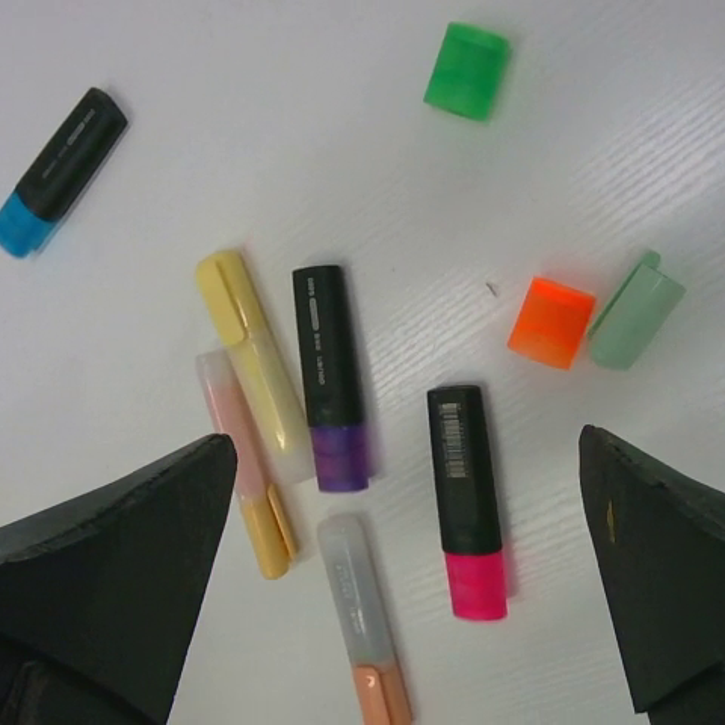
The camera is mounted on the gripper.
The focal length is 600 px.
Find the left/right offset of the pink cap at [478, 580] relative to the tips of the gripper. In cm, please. Right 2.8 cm.
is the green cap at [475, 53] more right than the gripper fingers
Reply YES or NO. YES.
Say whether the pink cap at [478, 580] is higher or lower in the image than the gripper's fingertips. Lower.
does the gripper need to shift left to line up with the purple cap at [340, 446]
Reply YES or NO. YES.
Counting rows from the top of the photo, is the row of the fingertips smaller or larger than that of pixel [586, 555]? Smaller.
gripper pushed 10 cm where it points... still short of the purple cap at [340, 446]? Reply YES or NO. NO.
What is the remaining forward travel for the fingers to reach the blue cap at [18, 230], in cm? Approximately 18.1 cm.
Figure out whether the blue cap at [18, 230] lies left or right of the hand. Left.
